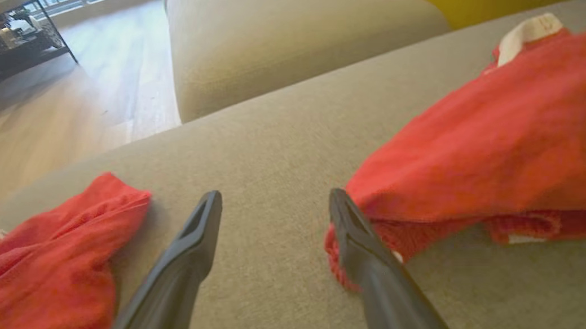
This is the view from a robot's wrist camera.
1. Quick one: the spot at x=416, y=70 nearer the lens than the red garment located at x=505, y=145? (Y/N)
N.
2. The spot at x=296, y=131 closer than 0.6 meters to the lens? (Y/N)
Y.
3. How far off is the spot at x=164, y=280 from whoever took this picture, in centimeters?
I'd estimate 6.5 centimeters.
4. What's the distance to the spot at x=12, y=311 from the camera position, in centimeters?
Looks like 12.1 centimeters.
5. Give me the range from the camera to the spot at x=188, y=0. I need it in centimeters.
88.6 centimeters, roughly.
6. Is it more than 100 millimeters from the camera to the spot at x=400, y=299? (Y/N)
N.
